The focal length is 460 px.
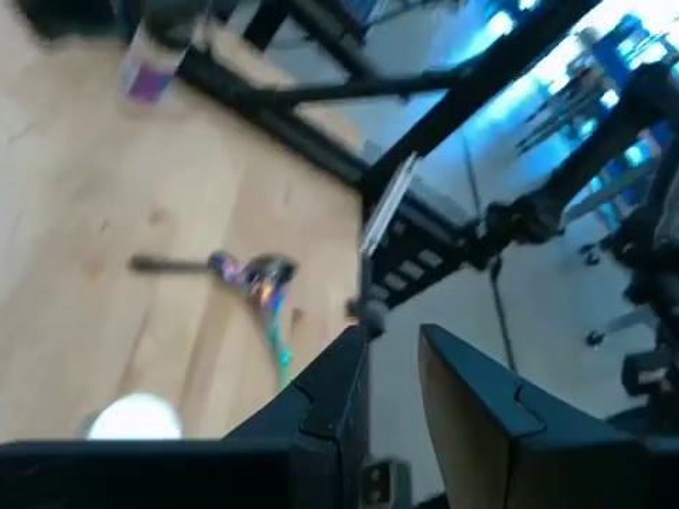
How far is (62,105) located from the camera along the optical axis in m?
0.448

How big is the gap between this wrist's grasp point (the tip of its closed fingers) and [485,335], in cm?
244.5

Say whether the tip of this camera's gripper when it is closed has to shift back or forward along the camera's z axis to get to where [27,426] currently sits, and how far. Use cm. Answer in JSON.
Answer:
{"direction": "forward", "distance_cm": 18.9}

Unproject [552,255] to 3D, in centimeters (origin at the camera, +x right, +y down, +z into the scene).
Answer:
(171.0, 0.6, 364.0)

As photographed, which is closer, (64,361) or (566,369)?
(64,361)

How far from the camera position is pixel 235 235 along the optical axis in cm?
50.2

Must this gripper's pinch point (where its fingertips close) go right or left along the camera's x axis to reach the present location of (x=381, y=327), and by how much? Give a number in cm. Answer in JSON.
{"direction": "right", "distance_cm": 4.0}

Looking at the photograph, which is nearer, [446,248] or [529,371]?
[446,248]

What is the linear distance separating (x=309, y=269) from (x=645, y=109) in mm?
526

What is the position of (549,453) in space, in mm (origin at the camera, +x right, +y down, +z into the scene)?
(23, 22, 50)

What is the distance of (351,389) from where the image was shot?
7.1cm

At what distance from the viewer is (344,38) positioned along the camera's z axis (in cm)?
83.4

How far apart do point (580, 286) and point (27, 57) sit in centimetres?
393.0

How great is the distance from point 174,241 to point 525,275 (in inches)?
119.40

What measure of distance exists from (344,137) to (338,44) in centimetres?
20.8

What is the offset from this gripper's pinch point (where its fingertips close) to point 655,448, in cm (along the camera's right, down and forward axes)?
(1.2, -0.5, -7.5)

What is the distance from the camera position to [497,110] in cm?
442.5

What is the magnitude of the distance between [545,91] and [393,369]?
365.1cm

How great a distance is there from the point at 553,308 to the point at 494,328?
34.19 inches

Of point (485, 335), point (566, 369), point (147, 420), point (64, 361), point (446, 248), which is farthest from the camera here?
point (566, 369)

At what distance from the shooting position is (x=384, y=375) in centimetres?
176.3

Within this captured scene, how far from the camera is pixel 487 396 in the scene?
0.068 meters

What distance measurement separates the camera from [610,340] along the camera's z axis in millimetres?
3351

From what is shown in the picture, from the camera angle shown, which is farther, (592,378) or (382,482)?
(592,378)

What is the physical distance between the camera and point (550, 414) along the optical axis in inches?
2.44

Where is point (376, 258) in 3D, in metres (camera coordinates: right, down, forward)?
(0.065, 0.006, 0.792)

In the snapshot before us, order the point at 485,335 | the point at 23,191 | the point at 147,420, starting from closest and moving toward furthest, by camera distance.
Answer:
the point at 147,420, the point at 23,191, the point at 485,335
